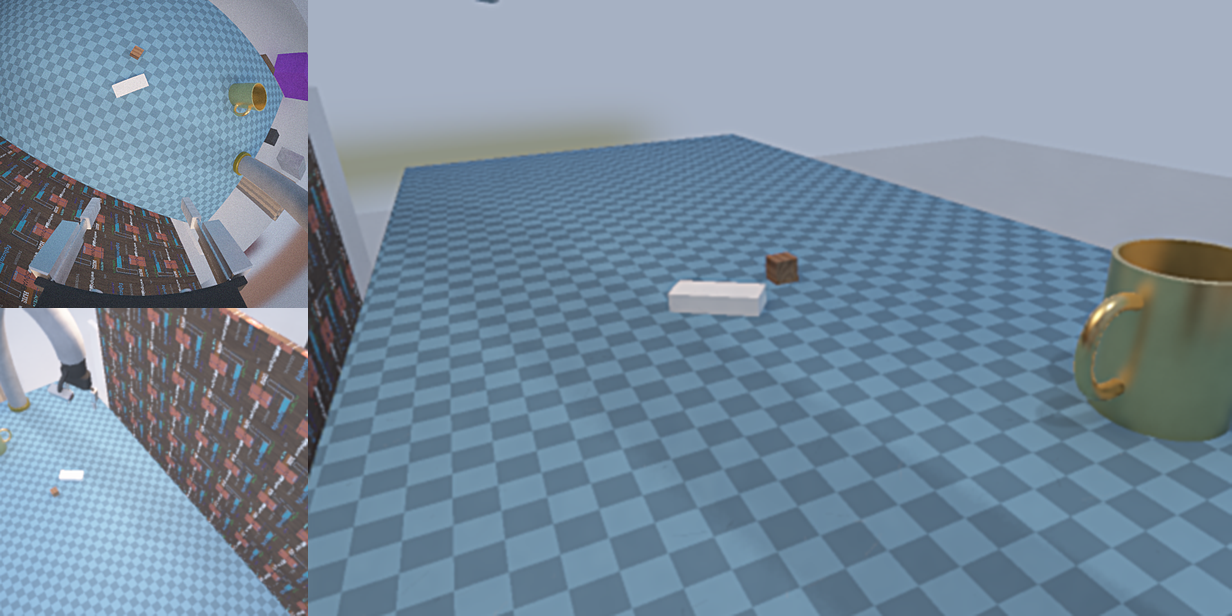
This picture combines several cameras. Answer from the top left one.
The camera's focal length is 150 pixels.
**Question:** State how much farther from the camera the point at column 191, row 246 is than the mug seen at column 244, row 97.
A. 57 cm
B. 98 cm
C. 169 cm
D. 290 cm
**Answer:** C

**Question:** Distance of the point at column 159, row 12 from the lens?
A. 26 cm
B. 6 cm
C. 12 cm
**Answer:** A

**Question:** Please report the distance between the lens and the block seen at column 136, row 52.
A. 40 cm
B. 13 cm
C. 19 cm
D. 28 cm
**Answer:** D

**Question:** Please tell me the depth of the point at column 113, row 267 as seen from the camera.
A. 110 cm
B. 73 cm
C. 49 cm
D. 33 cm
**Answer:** D

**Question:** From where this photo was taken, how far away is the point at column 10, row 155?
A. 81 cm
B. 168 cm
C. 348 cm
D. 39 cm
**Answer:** D

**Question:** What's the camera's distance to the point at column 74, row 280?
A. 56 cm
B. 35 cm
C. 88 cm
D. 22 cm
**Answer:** D

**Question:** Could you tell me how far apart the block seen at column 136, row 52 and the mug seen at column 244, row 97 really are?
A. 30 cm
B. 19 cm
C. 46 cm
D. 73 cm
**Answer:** A

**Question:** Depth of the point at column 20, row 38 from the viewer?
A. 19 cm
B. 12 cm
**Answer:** A

